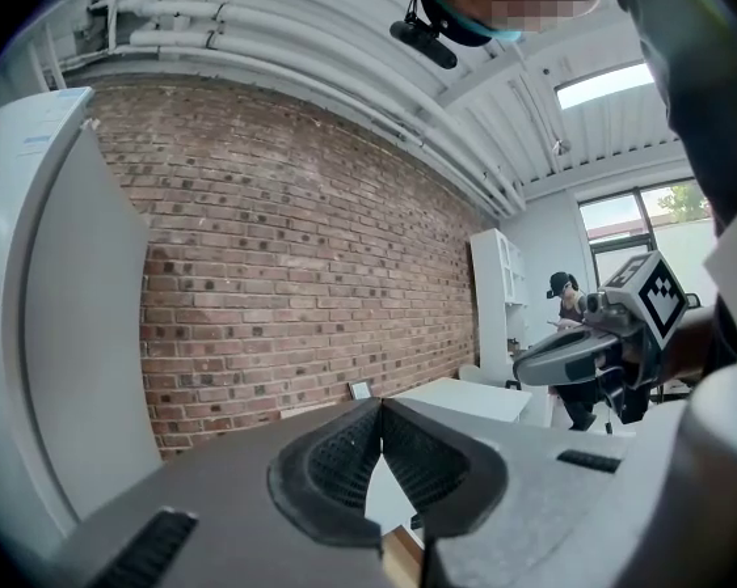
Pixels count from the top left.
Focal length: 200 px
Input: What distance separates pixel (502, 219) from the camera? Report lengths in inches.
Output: 97.8 inches
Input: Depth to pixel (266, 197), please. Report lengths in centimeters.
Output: 79.0 centimeters
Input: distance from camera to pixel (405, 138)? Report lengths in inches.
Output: 51.6 inches
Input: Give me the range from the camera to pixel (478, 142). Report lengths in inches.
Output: 62.5 inches
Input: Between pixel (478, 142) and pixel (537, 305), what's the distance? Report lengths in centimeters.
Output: 205.4 centimeters
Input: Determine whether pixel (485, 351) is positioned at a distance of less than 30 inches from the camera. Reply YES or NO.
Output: NO
